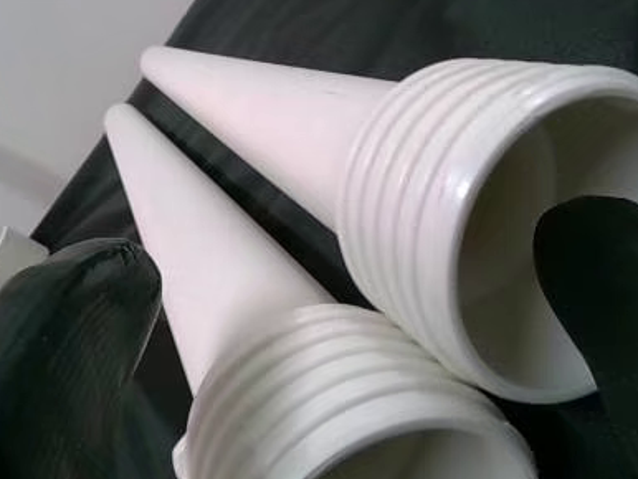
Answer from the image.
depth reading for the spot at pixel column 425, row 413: 0.10 meters.
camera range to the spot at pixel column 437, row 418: 0.10 meters.
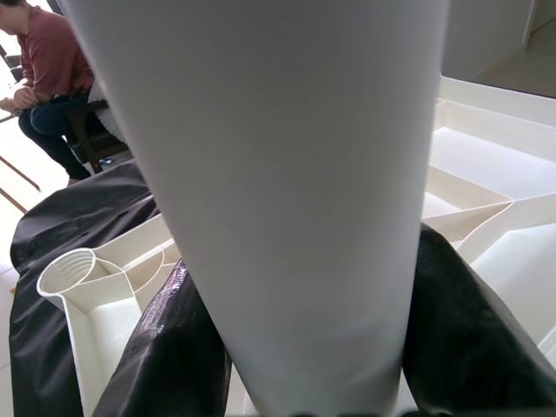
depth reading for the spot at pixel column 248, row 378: 0.07 meters.
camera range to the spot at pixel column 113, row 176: 0.51 meters.
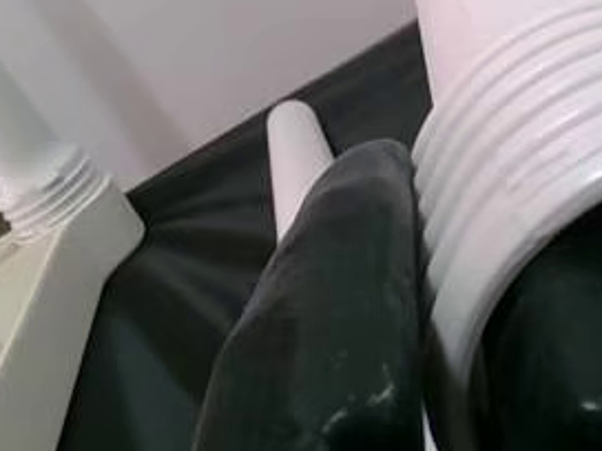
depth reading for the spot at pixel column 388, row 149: 0.08 meters.
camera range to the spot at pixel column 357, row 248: 0.07 meters.
